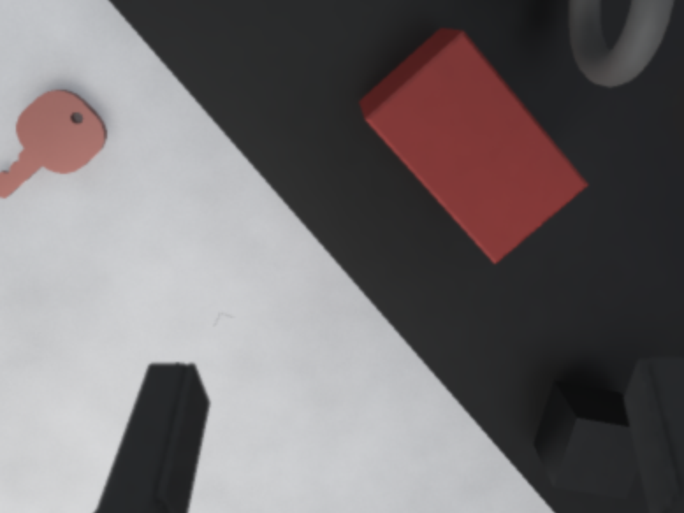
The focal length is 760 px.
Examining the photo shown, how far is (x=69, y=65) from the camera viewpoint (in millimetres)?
257

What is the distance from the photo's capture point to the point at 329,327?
0.288 meters

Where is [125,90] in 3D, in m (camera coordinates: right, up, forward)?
(-0.072, 0.056, 0.260)

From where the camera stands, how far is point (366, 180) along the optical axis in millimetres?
269

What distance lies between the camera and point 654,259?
0.280m

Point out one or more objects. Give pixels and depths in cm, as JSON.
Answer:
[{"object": "block", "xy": [472, 143], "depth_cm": 21.8}, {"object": "key", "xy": [51, 139], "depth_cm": 26.1}]

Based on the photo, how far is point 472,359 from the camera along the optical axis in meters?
0.291

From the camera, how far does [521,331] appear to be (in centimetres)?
28.8

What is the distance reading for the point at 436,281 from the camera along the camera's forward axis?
0.281 meters

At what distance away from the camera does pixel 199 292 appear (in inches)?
11.14
